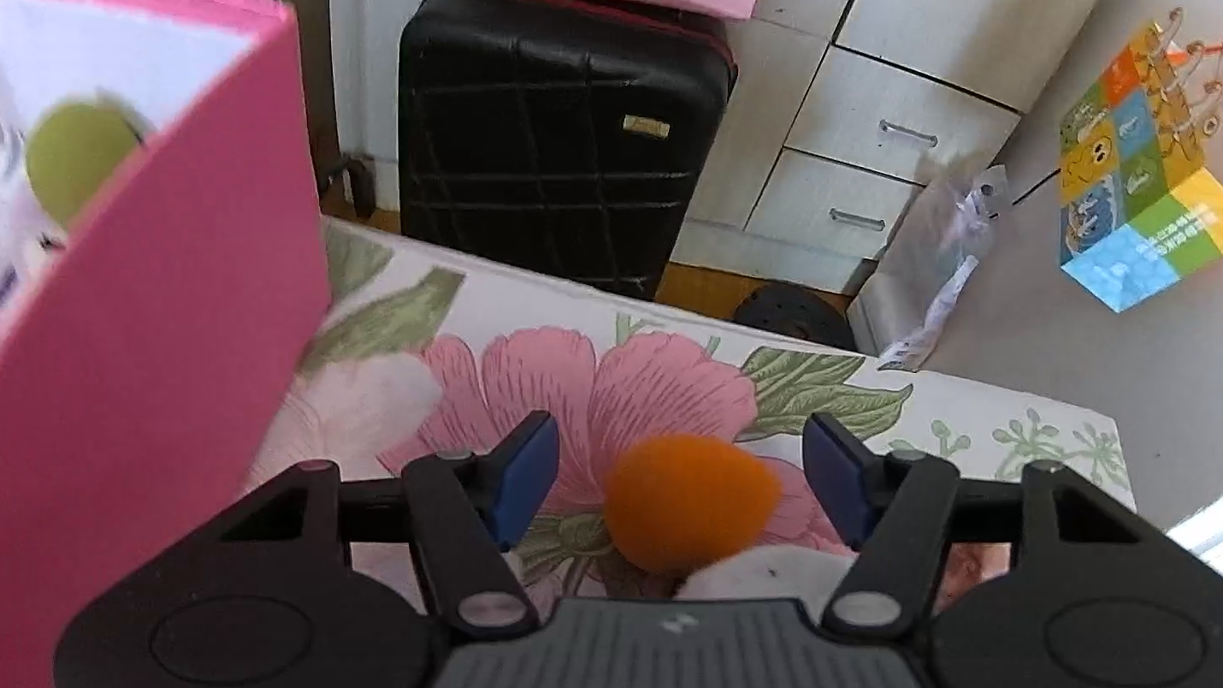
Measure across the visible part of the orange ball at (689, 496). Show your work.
Real span ≈ 4.6 cm
Edges: (610, 532), (765, 463)
Span in the image = √((765 - 610)² + (532 - 463)²) = 170 px
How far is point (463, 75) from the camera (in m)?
0.596
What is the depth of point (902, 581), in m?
0.063
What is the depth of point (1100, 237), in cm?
51.1
